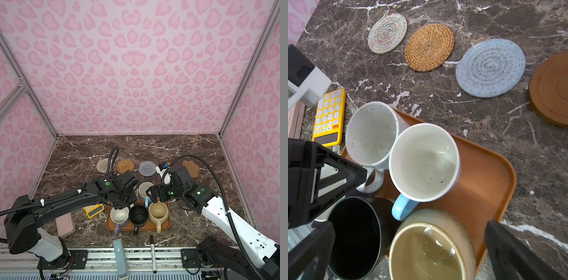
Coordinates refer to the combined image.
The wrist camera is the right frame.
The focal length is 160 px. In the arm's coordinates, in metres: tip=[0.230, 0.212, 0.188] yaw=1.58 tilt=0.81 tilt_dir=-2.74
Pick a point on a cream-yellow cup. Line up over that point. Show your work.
Cream-yellow cup: at (430, 252)
Spot straight below the gripper: (448, 202)
Gap right in the picture ≈ -0.030 m
Gap up in the picture ≈ -0.066 m
Picture right, in the arm's axes = (cos(yaw), sin(yaw)) = (cos(1.58), sin(1.58)) = (-0.009, 1.000)
Picture up, in the arm's axes = (-sin(yaw), cos(yaw)) = (-1.000, -0.009)
Move = gap right × picture right + gap up × picture up = -0.030 × (-0.009, 1.000) + (-0.066) × (-1.000, -0.009) = (0.066, -0.029) m
Goal = tip + move = (0.230, 0.212) + (0.066, -0.029) = (0.296, 0.183) m
Distance to move = √(0.066² + (-0.029)²) = 0.072 m
Lined up before the move (within 0.02 m)? 0.072 ≥ 0.02, so no
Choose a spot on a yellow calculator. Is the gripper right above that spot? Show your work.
Yellow calculator: at (329, 117)
Spot straight below the gripper: (448, 202)
Gap right in the picture ≈ -0.264 m
Gap up in the picture ≈ 0.173 m
Picture right, in the arm's axes = (cos(yaw), sin(yaw)) = (cos(1.58), sin(1.58)) = (-0.009, 1.000)
Picture up, in the arm's axes = (-sin(yaw), cos(yaw)) = (-1.000, -0.009)
Move = gap right × picture right + gap up × picture up = -0.264 × (-0.009, 1.000) + 0.173 × (-1.000, -0.009) = (-0.171, -0.266) m
Goal = tip + move = (0.230, 0.212) + (-0.171, -0.266) = (0.059, -0.054) m
Distance to move = √((-0.171)² + (-0.266)²) = 0.316 m
Lined up (within 0.02 m)? 0.316 ≥ 0.02, so no
